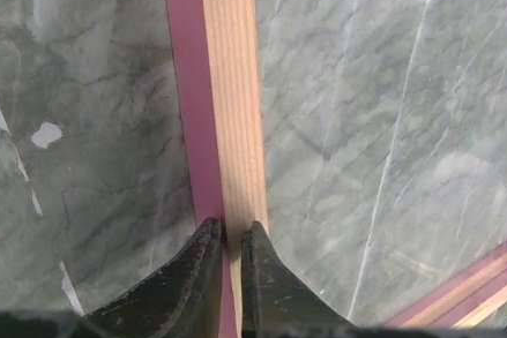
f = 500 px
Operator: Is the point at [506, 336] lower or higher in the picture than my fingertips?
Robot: Lower.
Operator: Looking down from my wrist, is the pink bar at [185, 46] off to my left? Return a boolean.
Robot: True
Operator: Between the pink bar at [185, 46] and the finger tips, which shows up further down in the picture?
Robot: The finger tips.
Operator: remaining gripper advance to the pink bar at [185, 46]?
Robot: 29 millimetres.
